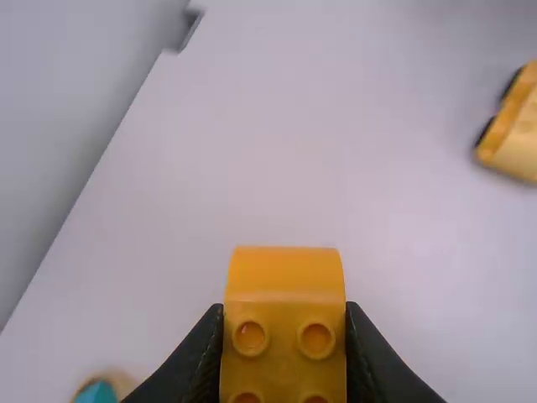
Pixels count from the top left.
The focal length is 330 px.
Check the distance from my fingertips to the curved yellow plastic block at [284, 302]. Report lengths in inches. Leave out the unit. 0.5
